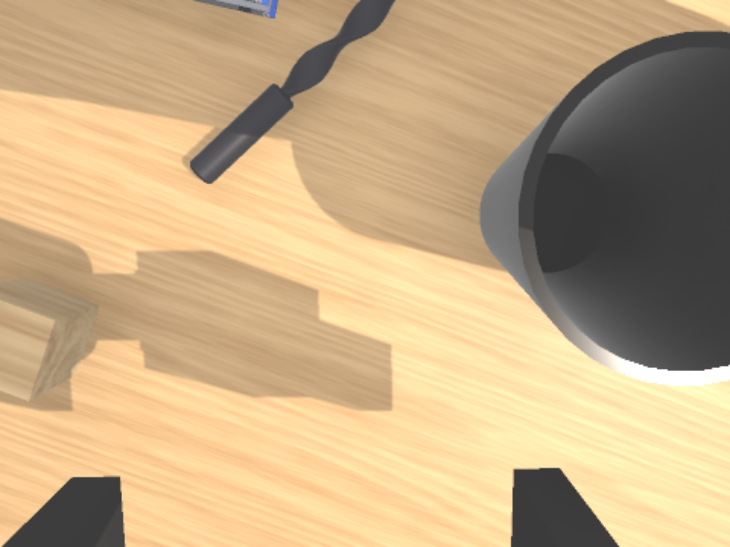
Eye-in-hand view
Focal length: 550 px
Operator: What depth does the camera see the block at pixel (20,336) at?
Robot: 18.0 cm
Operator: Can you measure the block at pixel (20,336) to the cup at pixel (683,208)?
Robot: 21.0 cm
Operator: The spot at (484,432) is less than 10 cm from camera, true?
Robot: No
